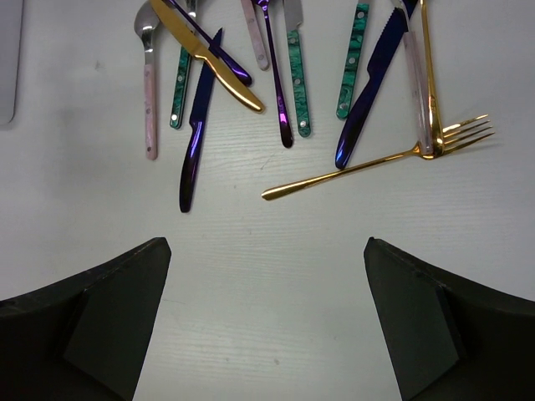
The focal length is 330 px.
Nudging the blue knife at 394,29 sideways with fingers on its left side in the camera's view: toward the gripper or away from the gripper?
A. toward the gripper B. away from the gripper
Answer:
B
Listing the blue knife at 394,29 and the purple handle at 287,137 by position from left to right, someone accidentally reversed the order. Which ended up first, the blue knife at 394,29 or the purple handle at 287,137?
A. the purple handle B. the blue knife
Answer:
B
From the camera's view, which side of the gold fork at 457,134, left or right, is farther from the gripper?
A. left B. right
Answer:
B
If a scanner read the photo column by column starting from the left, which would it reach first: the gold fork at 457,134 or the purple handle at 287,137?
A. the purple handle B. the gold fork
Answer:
A
